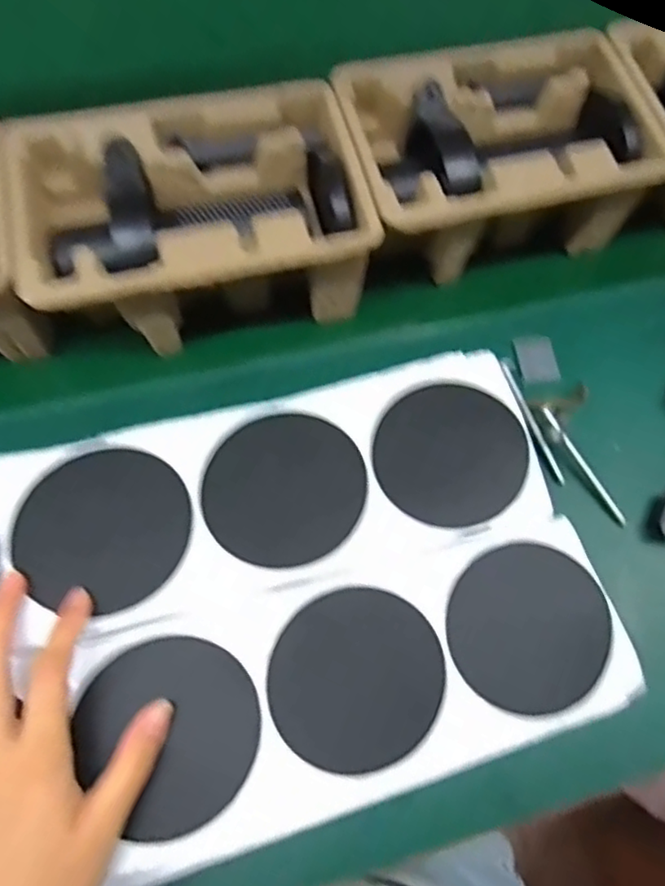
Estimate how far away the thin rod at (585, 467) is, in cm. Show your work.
Opposite edges: (540, 406), (623, 528)
Actual size ≈ 10.8 cm
Size in pixels = √((623 − 540)² + (528 − 406)²) = 148 px
Focal length ≈ 640 px
Depth = focal length × actual size / size in pixels = 640 × 10.8 / 148 = 46.7 cm
